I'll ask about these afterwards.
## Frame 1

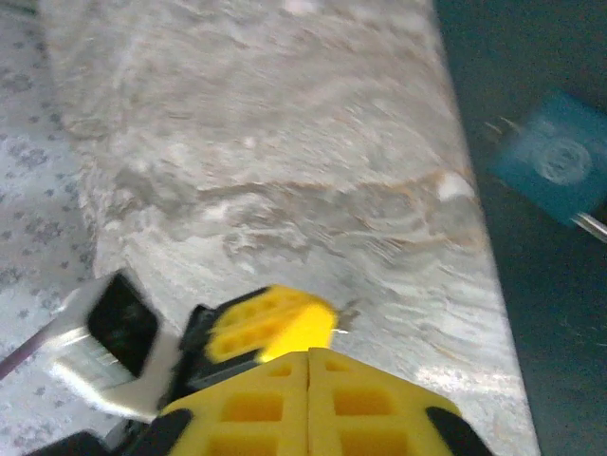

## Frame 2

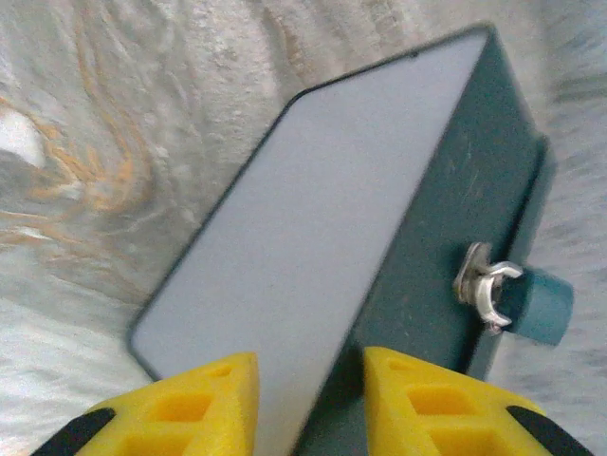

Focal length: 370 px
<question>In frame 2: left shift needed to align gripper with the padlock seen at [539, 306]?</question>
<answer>nope</answer>
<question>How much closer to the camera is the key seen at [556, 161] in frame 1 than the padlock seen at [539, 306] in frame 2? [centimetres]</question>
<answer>3.5 cm</answer>
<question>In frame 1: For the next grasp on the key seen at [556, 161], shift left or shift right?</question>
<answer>right</answer>
